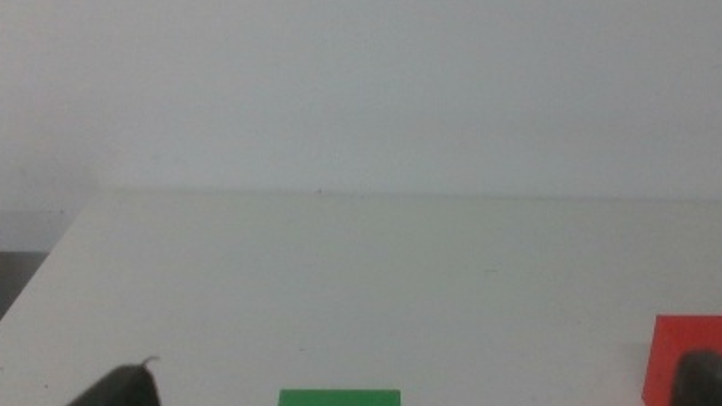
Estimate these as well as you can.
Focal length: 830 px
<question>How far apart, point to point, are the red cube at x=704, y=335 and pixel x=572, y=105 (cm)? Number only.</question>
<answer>27.6</answer>
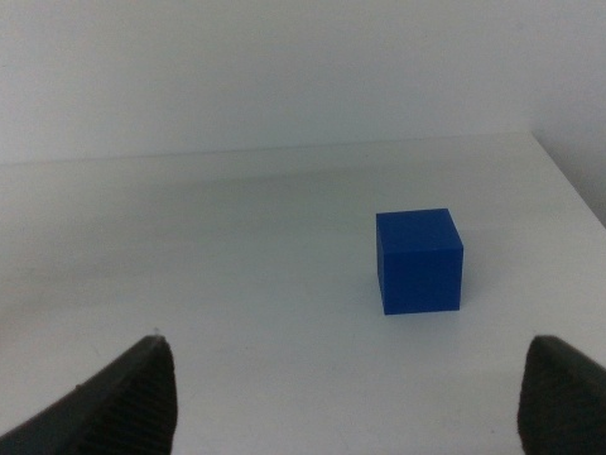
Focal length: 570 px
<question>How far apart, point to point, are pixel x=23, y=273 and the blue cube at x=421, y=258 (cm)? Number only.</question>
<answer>31.6</answer>
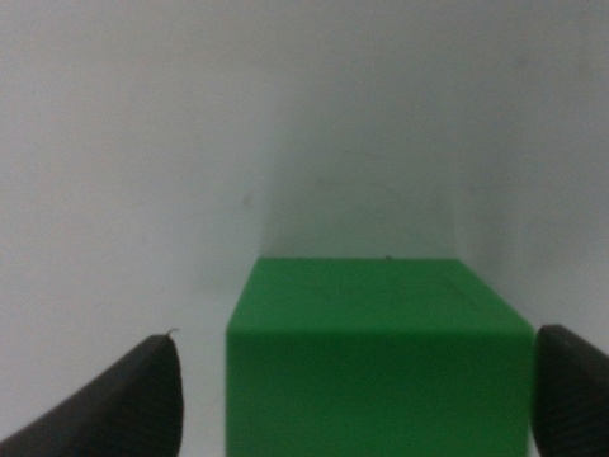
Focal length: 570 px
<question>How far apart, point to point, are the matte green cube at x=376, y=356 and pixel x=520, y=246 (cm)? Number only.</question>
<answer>6.6</answer>
